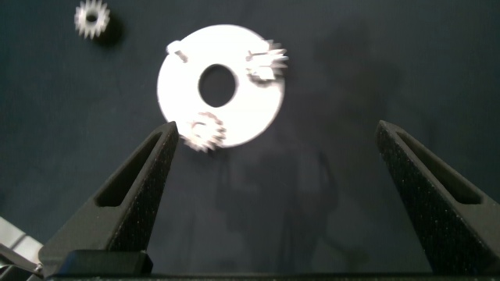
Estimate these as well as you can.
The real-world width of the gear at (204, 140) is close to 0.043 metres.
